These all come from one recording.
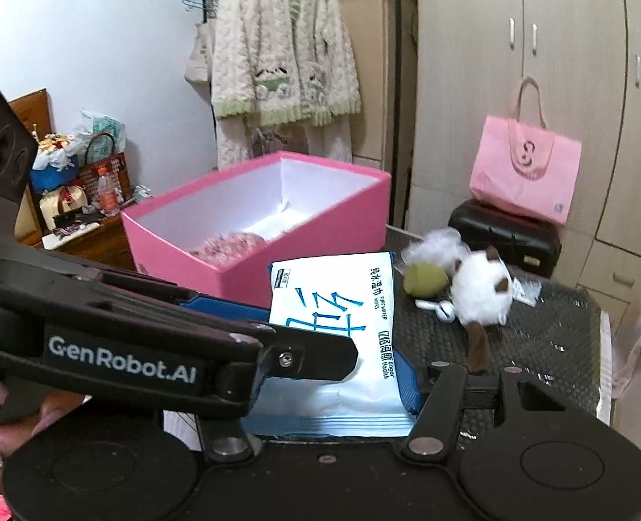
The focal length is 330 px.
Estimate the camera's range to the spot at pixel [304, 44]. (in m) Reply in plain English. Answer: Depth: 0.976 metres.
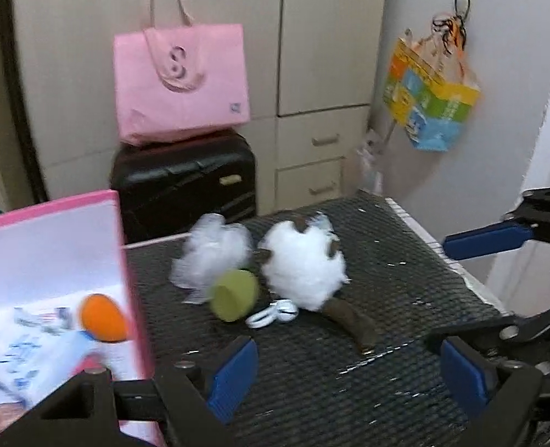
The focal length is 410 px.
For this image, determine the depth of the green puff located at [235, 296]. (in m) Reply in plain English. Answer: That's 0.362 metres.
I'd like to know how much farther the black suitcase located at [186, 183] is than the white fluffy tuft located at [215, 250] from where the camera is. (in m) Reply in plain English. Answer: Around 0.547 metres deeper.
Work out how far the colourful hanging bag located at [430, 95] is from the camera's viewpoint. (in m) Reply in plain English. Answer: Roughly 0.887 metres.
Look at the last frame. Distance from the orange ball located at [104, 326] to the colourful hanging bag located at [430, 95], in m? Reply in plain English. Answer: Estimated: 0.848 metres.
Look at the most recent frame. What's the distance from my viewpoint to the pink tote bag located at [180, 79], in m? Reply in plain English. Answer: The camera is 0.909 metres from the pink tote bag located at [180, 79].
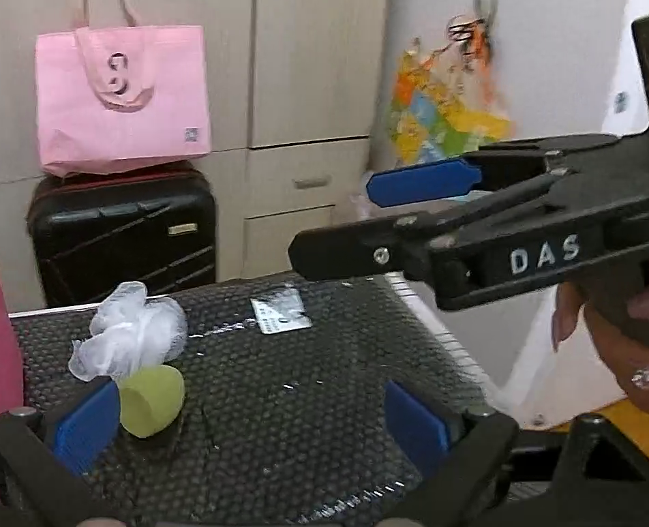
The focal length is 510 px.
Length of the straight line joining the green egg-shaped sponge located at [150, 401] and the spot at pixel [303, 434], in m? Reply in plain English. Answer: About 0.103 metres.
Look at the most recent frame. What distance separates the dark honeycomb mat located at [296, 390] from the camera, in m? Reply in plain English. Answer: The depth is 0.359 metres.
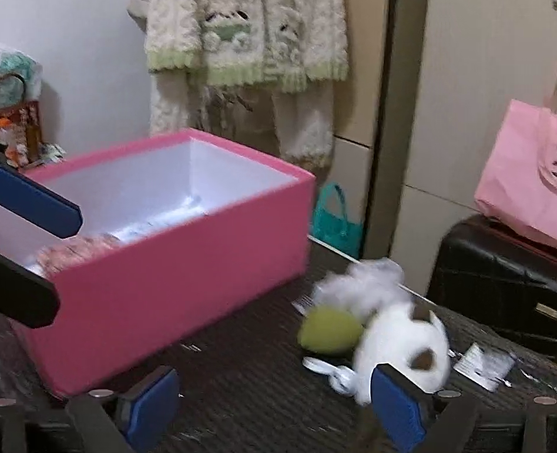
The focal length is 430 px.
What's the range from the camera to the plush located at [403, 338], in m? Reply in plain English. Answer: The camera is 0.289 metres from the plush located at [403, 338].
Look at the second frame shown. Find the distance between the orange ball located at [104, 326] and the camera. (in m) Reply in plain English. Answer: I'd estimate 0.334 metres.
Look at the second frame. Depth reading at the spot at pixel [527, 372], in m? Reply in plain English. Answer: The spot at pixel [527, 372] sits about 0.088 metres away.
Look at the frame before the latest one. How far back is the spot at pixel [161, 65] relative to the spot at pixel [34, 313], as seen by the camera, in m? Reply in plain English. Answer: Depth difference is 0.462 metres.
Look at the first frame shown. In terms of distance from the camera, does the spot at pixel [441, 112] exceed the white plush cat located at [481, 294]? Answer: Yes
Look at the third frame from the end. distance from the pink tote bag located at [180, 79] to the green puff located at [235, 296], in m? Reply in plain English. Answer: The distance is about 0.705 metres.
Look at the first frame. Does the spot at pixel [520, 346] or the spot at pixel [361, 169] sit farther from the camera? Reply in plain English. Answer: The spot at pixel [361, 169] is more distant.
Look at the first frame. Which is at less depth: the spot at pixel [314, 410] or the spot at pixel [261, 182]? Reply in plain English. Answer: The closer one is the spot at pixel [314, 410].
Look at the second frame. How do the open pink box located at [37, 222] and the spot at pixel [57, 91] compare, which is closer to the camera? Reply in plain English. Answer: The nearer one is the open pink box located at [37, 222].
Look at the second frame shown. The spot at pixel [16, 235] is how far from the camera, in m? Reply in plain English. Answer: The spot at pixel [16, 235] sits about 0.334 metres away.
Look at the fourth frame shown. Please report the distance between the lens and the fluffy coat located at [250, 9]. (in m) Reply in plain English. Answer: 0.991 metres or so.
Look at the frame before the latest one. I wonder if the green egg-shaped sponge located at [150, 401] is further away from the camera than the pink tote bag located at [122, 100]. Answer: No
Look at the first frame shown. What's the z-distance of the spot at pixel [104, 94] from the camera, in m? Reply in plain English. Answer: It's about 1.060 metres away.
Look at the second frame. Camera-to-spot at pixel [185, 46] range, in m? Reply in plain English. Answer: 0.902 metres, roughly.
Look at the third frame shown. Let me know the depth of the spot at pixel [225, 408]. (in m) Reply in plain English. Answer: Around 0.337 metres.
